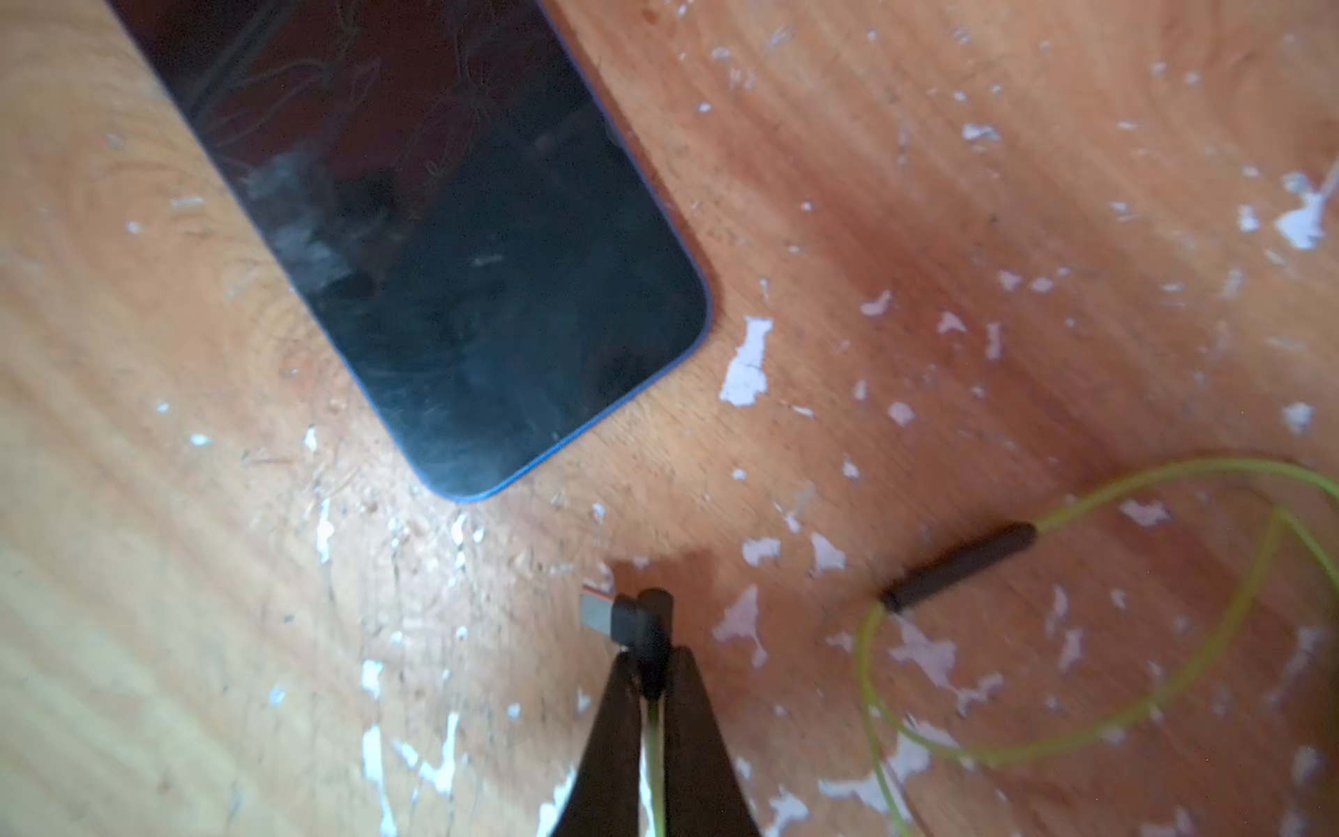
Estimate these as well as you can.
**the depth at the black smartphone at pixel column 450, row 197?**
9.8 centimeters

